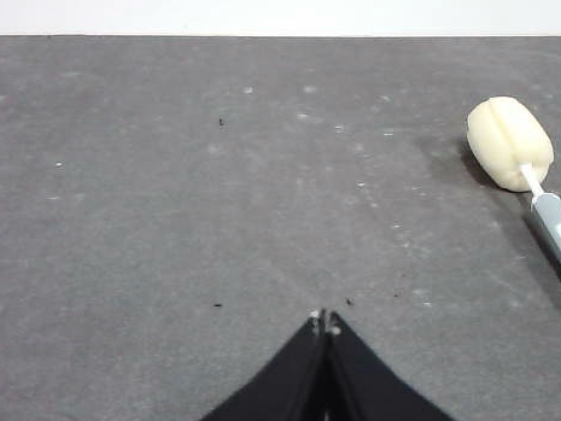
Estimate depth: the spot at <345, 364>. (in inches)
3.9 inches

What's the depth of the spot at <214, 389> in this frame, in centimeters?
26.0 centimeters

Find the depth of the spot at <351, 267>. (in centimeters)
33.5 centimeters

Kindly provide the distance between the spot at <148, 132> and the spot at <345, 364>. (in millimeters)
427 millimeters

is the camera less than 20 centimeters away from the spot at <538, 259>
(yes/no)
no

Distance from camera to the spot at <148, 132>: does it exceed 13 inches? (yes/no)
yes

